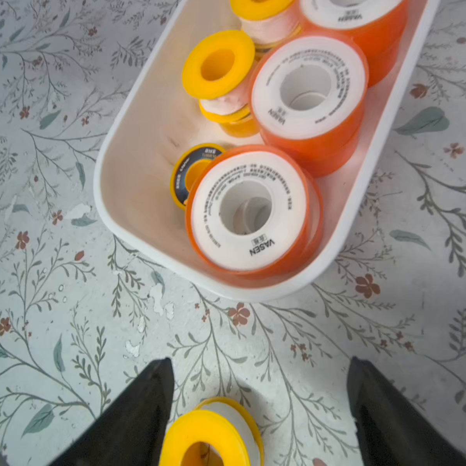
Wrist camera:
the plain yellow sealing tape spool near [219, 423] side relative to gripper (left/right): left
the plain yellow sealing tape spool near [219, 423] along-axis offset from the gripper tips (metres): 0.022
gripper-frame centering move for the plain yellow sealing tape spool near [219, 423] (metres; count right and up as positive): (-0.022, -0.068)
